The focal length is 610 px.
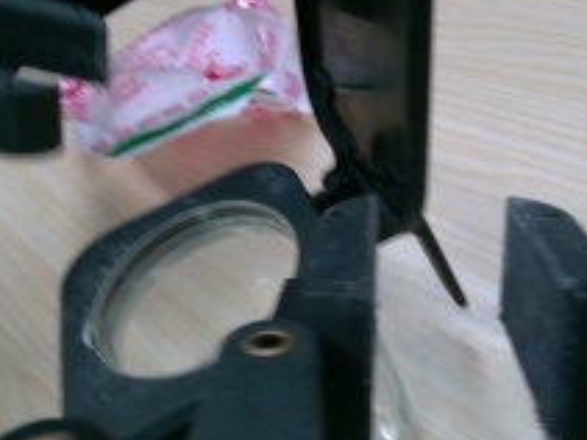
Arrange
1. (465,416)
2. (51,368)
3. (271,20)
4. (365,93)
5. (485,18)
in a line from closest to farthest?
(365,93), (465,416), (51,368), (271,20), (485,18)

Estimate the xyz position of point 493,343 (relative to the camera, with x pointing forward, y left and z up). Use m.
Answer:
(0.207, -0.071, -0.044)

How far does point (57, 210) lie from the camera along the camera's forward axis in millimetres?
366

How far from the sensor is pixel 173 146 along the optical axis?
372mm

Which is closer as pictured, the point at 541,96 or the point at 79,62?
the point at 79,62

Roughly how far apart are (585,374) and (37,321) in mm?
281

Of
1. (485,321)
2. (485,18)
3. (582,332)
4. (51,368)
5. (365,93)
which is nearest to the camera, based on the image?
(582,332)

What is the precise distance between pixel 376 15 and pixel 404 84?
16 millimetres

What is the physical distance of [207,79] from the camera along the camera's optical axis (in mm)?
303

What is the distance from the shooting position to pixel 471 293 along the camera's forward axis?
0.738ft

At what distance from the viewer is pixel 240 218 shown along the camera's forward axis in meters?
0.182

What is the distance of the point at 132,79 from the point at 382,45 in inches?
9.82

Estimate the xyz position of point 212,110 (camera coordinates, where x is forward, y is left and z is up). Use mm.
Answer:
(275, 34, 49)

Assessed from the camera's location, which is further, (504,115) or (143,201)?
(143,201)

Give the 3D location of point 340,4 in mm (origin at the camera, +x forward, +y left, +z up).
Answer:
(133, -11, 48)

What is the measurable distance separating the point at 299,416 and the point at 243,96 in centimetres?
23.0

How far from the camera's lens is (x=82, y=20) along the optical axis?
0.206m

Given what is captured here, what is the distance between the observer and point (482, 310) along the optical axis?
0.218m

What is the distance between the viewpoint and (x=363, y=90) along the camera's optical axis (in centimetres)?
13.2

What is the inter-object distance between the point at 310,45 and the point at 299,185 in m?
0.039

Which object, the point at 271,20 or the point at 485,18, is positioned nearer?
the point at 271,20

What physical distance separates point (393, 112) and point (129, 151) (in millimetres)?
176

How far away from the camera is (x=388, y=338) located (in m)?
0.225
